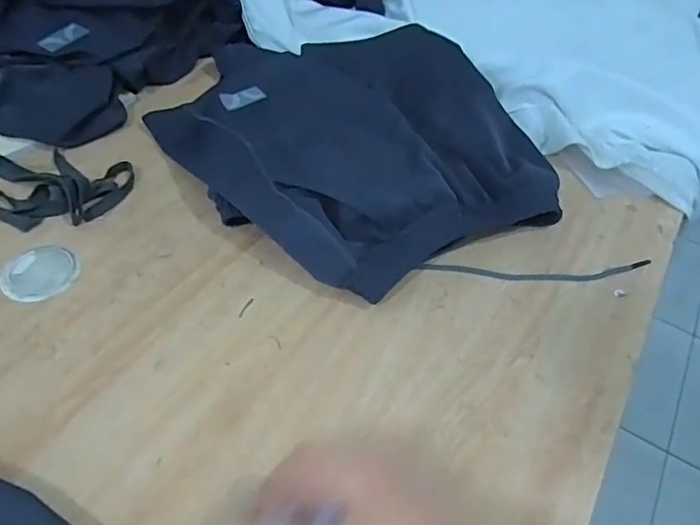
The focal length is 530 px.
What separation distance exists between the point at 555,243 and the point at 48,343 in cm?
49.0

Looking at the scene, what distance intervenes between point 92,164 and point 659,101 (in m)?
0.69

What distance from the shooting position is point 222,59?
72.2 cm

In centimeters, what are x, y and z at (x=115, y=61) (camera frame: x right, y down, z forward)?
(-28.2, -24.2, 63.9)

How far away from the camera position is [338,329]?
472 millimetres

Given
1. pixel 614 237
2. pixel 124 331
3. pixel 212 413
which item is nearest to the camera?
pixel 212 413

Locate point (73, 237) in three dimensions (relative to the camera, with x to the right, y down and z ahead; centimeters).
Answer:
(-27.0, -2.4, 52.2)

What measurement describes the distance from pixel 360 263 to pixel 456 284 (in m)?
0.10

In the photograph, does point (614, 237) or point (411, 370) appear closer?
point (411, 370)

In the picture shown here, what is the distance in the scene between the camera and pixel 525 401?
43.8cm

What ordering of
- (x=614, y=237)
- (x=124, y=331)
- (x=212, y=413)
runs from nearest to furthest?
(x=212, y=413), (x=124, y=331), (x=614, y=237)

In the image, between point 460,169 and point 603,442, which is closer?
point 603,442

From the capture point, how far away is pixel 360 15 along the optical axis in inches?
32.04

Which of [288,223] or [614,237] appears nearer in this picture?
[288,223]

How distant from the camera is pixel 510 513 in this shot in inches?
14.71

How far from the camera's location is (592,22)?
86.9 centimetres

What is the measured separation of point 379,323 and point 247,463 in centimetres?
16.3

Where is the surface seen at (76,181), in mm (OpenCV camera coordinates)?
(-281, -83, 547)

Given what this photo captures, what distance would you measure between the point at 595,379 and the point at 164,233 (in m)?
0.43

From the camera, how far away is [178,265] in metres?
0.51

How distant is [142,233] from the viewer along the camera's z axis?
53.6 cm

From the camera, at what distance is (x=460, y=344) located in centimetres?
46.8

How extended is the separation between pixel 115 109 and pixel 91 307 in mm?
275
